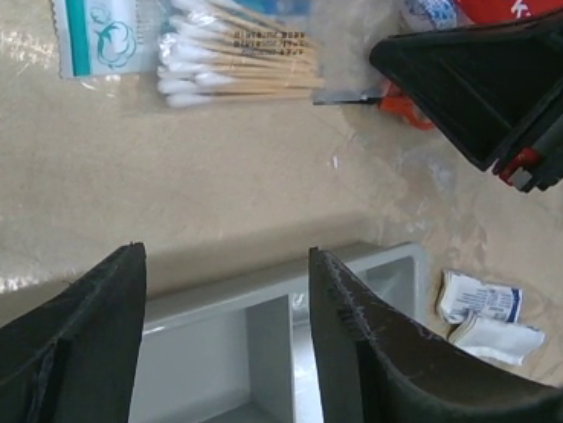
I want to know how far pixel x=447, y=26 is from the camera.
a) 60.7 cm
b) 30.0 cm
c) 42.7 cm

b

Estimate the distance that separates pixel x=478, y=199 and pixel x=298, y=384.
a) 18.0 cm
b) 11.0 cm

a

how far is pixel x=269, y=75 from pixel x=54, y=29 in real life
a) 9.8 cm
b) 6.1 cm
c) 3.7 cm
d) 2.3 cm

a

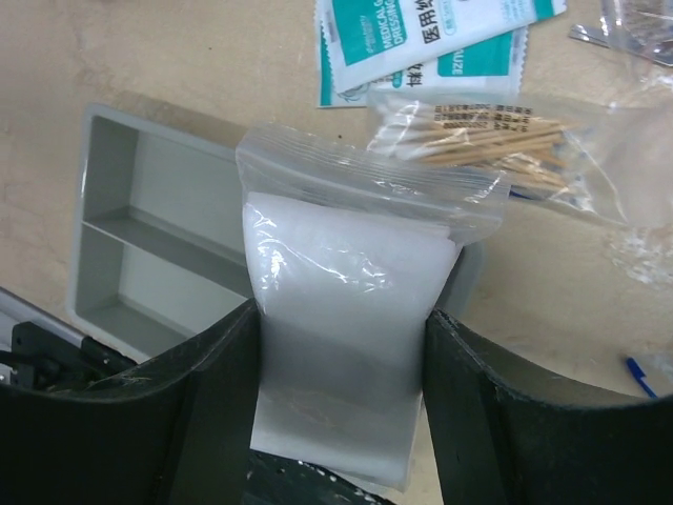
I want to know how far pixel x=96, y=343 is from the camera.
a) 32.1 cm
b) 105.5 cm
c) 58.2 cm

a

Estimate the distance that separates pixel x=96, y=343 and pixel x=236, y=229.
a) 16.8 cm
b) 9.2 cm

a

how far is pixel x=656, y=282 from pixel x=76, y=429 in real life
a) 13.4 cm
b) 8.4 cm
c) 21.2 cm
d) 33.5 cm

c

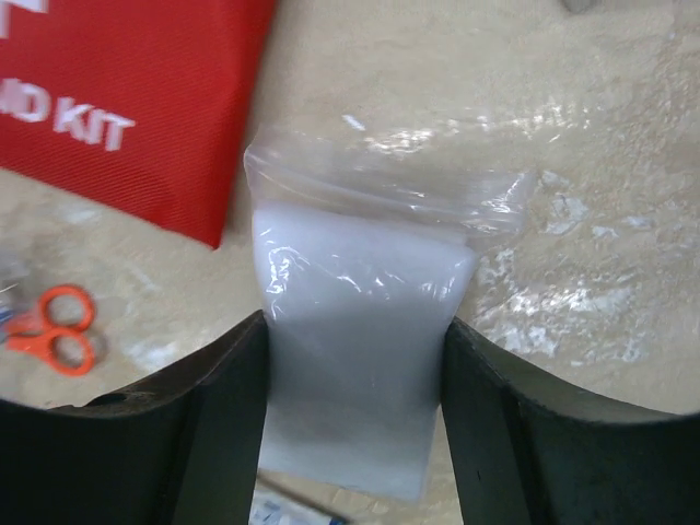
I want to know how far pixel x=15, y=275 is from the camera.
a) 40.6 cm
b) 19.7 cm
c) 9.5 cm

b

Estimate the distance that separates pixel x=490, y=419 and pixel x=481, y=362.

1.3 cm

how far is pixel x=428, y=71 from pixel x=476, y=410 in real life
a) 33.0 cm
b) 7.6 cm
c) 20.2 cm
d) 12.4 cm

d

